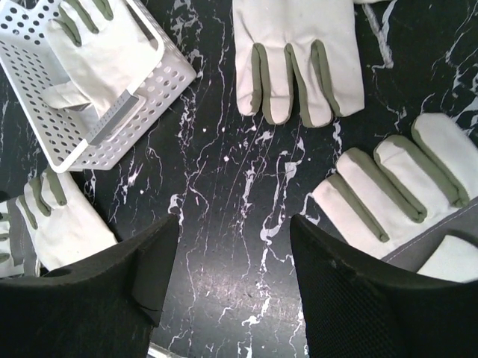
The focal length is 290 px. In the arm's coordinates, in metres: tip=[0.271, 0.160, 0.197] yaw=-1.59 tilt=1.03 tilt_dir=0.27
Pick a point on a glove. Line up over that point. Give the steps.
Glove: at (301, 37)
Going straight down, the gripper lands at: (308, 217)
Gap right in the picture ≈ 0.001 m
Gap up in the picture ≈ 0.190 m
Picture right, in the arm's axes = (cos(yaw), sin(yaw)) = (cos(-1.59), sin(-1.59)) = (-0.019, -1.000)
Picture up, in the arm's axes = (-sin(yaw), cos(yaw)) = (1.000, -0.019)
Move = gap right × picture right + gap up × picture up = 0.001 × (-0.019, -1.000) + 0.190 × (1.000, -0.019) = (0.190, -0.005) m
Target = tip + move = (0.271, 0.160) + (0.190, -0.005) = (0.461, 0.155) m
Distance to move = √(0.190² + (-0.005)²) = 0.190 m
Lined up before the move (within 0.02 m)? 0.190 ≥ 0.02, so no
